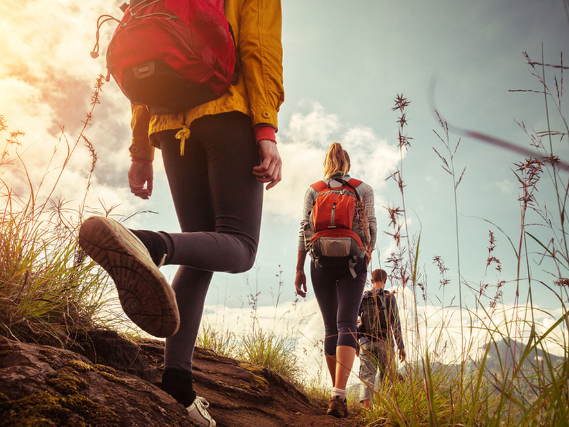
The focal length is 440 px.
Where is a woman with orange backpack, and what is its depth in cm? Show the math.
Location: (336, 261)
Edge pixels: (336, 142), (338, 416)
Apparent span = sqrt((338 - 336)**2 + (416 - 142)**2) = 274 px
True span ~ 156.3 cm
Depth = focal length * true span / apparent span = 440 * 156.3 / 274 = 251.0 cm
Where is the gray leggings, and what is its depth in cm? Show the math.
Location: (209, 217)
Edge pixels: (186, 370), (225, 114)
Apparent span = sqrt((225 - 186)**2 + (370 - 114)**2) = 259 px
True span ~ 84.4 cm
Depth = focal length * true span / apparent span = 440 * 84.4 / 259 = 143.4 cm
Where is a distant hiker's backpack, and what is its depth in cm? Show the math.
Location: (336, 225)
Edge pixels: (335, 265), (337, 178)
Apparent span = sqrt((337 - 335)**2 + (265 - 178)**2) = 87 px
True span ~ 49.4 cm
Depth = focal length * true span / apparent span = 440 * 49.4 / 87 = 249.8 cm
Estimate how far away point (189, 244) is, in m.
1.21
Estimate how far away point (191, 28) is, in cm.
142.1
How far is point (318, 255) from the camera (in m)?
2.50
